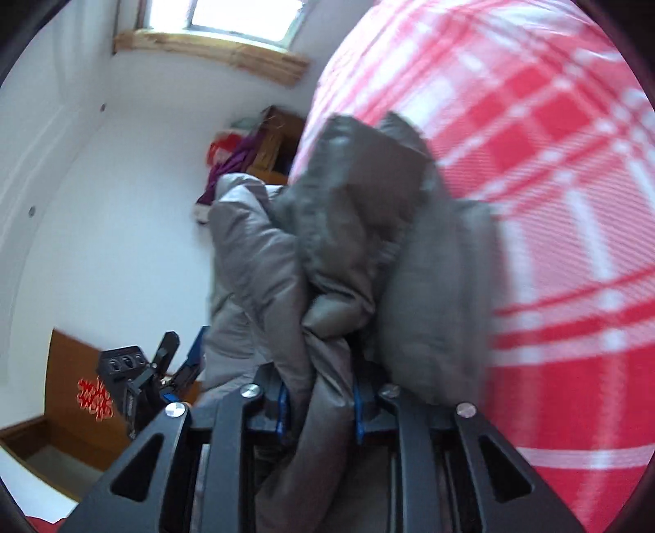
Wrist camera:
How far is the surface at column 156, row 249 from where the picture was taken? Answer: About 177.8 centimeters.
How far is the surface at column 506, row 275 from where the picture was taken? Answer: About 9.1 centimeters.
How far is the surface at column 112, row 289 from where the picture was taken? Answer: About 153.4 centimeters.
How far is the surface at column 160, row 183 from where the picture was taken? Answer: About 188.8 centimeters.
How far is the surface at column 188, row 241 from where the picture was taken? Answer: About 192.6 centimeters.
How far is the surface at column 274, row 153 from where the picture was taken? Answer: About 182.8 centimeters.
